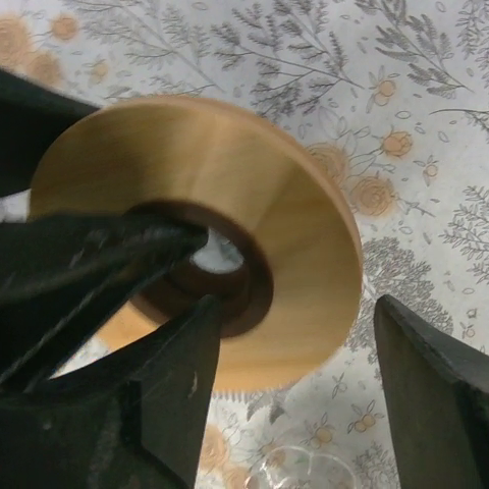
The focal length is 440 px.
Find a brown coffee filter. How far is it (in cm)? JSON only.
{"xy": [179, 157], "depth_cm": 12.8}
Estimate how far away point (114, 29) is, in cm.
33.6
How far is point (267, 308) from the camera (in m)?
0.154
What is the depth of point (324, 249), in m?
0.137
